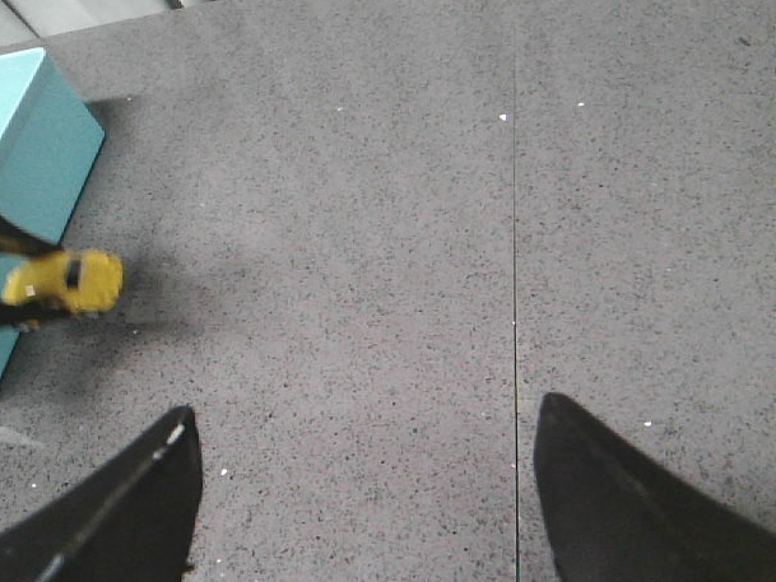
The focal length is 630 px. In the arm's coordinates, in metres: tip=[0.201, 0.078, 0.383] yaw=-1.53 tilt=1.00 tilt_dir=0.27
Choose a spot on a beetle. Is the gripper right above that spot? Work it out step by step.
Beetle: pixel (63, 280)
Going straight down, the gripper lands: below the image
Offset right in the image ≈ -0.293 m
Offset up in the image ≈ 0.212 m
Image right, in the arm's axes = (cos(yaw), sin(yaw)) = (cos(-1.53), sin(-1.53)) = (0.041, -0.999)
Image up, in the arm's axes = (-sin(yaw), cos(yaw)) = (0.999, 0.041)
Move = offset right · image right + offset up · image up = -0.293 · (0.041, -0.999) + 0.212 · (0.999, 0.041) = (0.200, 0.301) m
Target = tip + move = (0.201, 0.078) + (0.200, 0.301) = (0.401, 0.379) m
Length of the move = √(0.200² + 0.301²) = 0.361 m
Lined up (within 0.02 m)? 0.361 ≥ 0.02, so no
